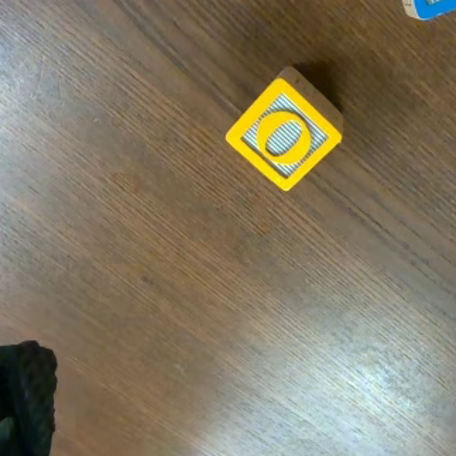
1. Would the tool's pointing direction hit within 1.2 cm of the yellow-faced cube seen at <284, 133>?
No.
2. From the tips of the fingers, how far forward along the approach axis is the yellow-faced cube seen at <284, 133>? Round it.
About 8 cm.
